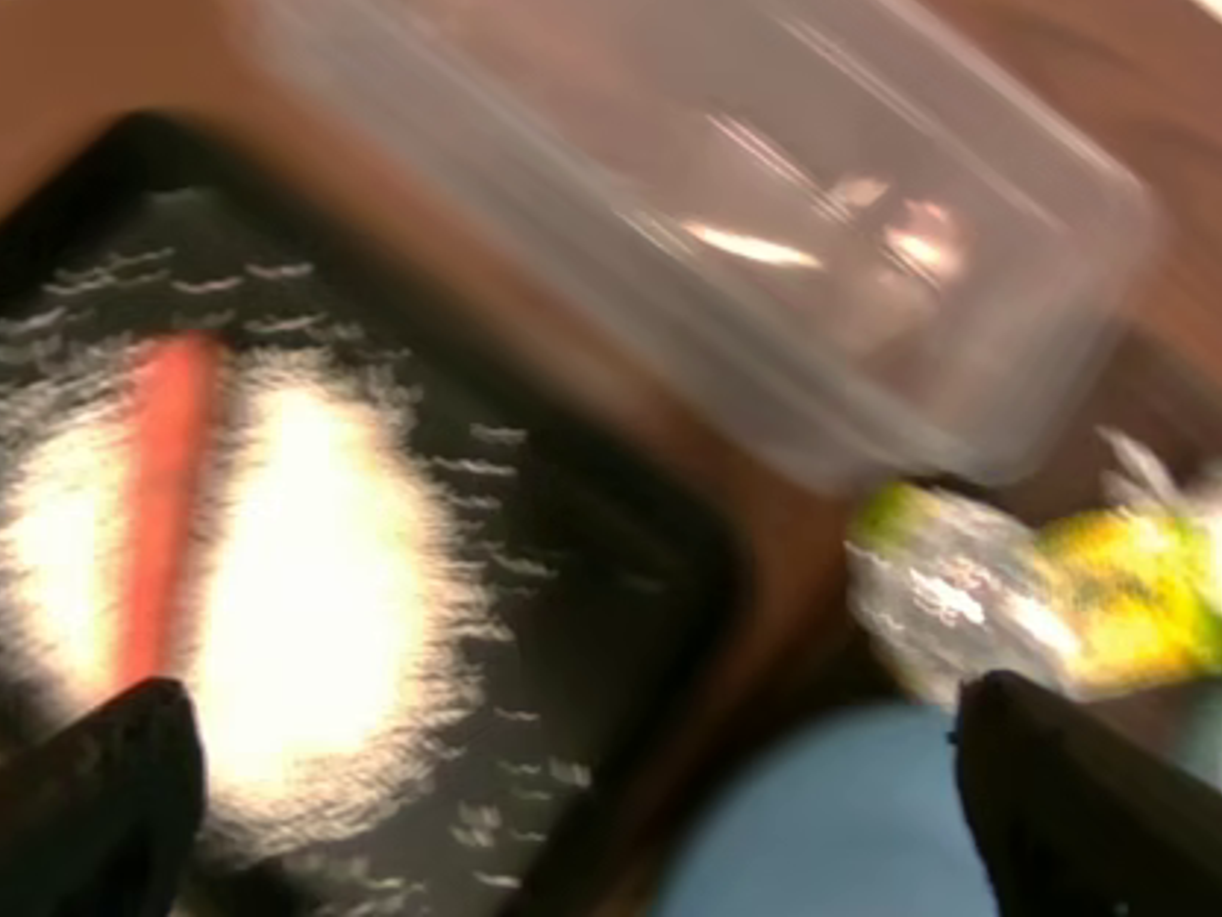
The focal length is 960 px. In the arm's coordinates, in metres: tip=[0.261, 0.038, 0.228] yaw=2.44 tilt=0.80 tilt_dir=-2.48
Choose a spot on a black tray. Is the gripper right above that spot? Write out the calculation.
Black tray: at (612, 624)
Where the gripper would land: (414, 715)
Gap right in the picture ~ 0.067 m
Gap up in the picture ~ 0.032 m
Picture right, in the arm's axes = (cos(yaw), sin(yaw)) = (cos(2.44), sin(2.44)) = (-0.764, 0.645)
Picture up, in the arm's axes = (-sin(yaw), cos(yaw)) = (-0.645, -0.764)
Move = gap right * picture right + gap up * picture up = 0.067 * (-0.764, 0.645) + 0.032 * (-0.645, -0.764) = (-0.072, 0.019) m
New position = tip + move = (0.261, 0.038) + (-0.072, 0.019) = (0.189, 0.057) m
Distance to move = sqrt((-0.072)**2 + 0.019**2) = 0.074 m
Lined up (within 0.02 m)? 0.074 >= 0.02, so no
